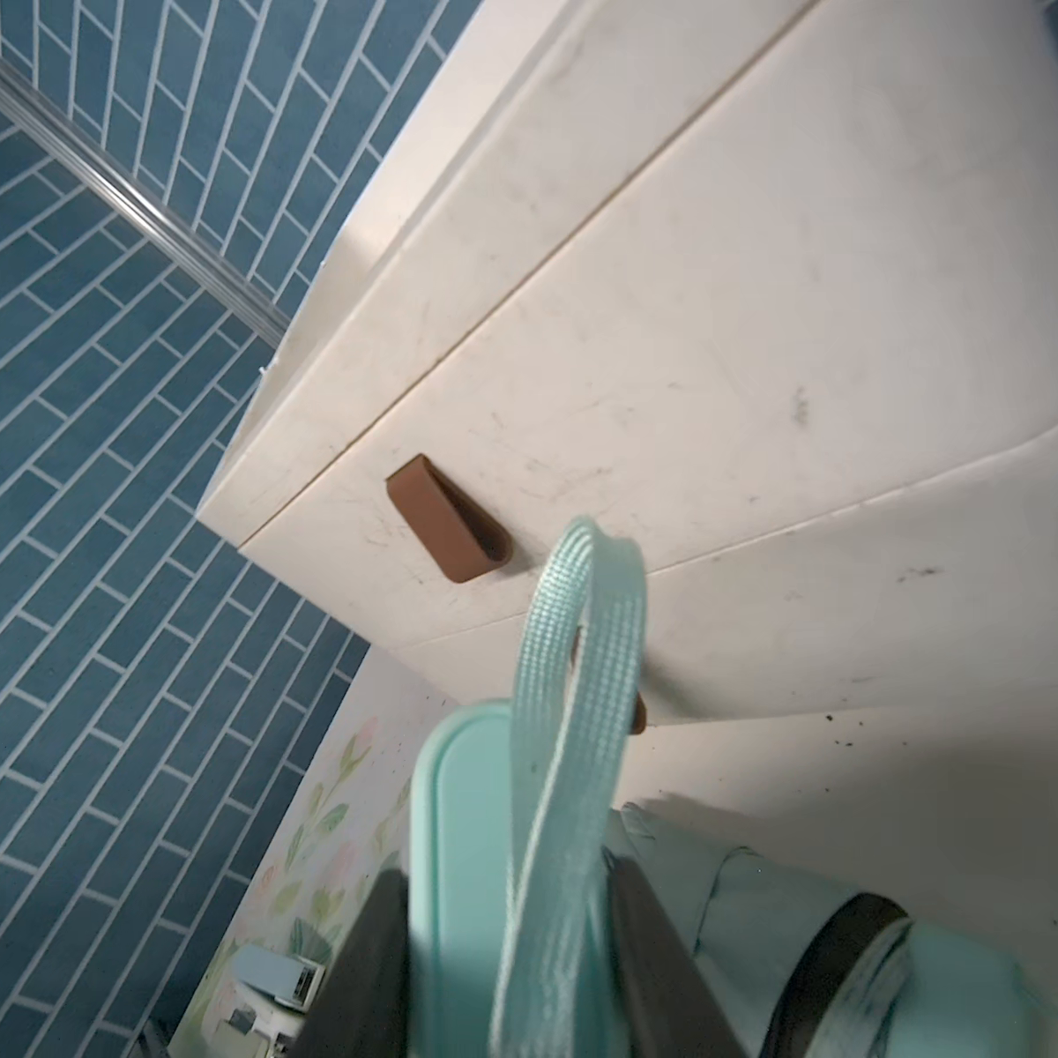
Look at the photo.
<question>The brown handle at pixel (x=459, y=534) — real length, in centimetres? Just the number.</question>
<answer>3.6</answer>
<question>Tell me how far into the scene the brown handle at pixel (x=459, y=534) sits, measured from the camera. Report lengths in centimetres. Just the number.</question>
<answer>16.5</answer>
